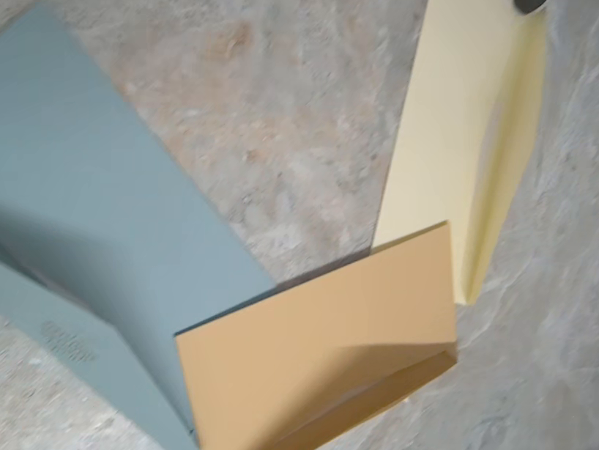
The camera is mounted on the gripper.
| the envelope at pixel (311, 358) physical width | 105 mm. |
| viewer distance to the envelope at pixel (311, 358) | 320 mm. |
